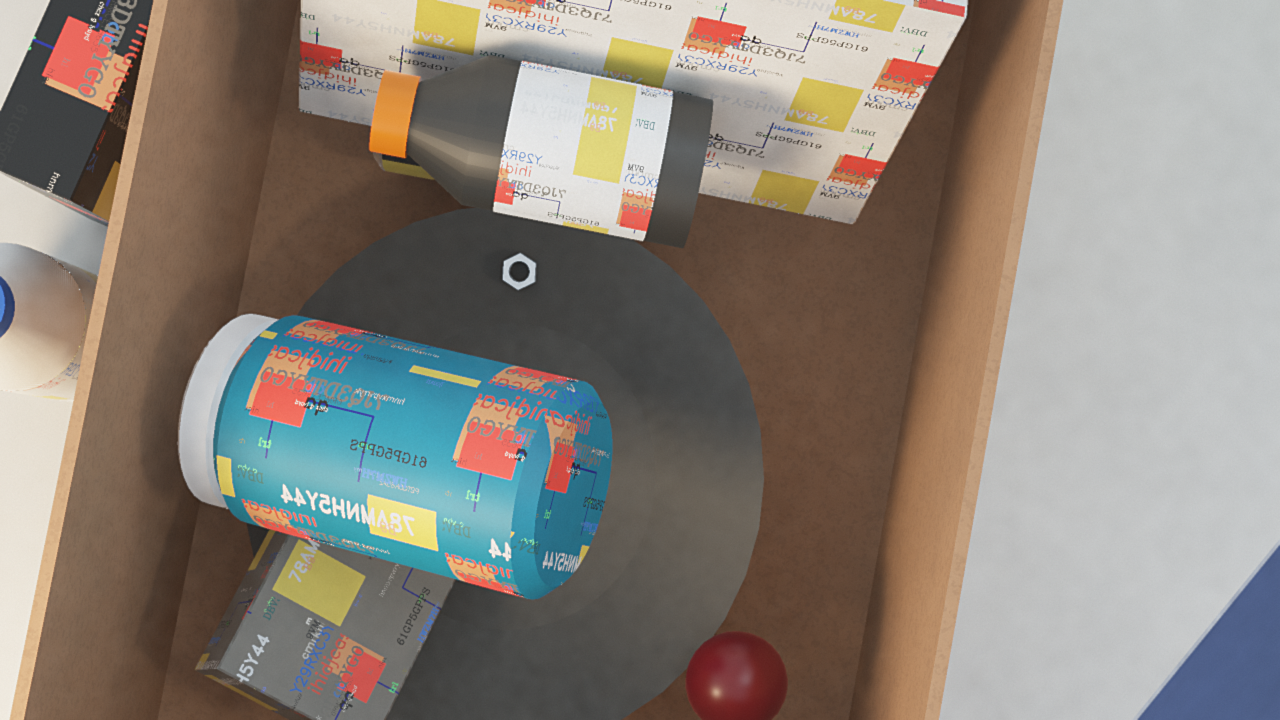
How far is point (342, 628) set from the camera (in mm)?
830

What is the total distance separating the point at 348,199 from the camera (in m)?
0.938

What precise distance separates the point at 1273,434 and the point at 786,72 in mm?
306

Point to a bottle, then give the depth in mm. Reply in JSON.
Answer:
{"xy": [552, 145], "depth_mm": 760}

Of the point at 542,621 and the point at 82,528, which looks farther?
the point at 542,621

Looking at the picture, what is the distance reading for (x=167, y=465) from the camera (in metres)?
0.853

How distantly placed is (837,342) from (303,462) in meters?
0.273

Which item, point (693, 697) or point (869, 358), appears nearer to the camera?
point (693, 697)

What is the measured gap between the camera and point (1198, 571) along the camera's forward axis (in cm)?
93.1

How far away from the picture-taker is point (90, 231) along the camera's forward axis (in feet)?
3.084

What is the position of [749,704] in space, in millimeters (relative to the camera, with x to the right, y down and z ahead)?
(42, 131, 820)

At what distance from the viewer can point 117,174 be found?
81.7cm

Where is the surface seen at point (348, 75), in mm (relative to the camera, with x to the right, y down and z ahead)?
(-110, -108, 818)

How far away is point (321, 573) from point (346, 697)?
0.159 feet

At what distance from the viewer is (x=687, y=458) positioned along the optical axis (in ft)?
2.837

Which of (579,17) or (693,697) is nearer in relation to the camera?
(579,17)

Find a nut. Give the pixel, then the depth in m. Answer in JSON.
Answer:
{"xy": [508, 275], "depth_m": 0.876}

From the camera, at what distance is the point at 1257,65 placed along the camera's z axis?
3.101 feet

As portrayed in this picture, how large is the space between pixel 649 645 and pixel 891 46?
261mm
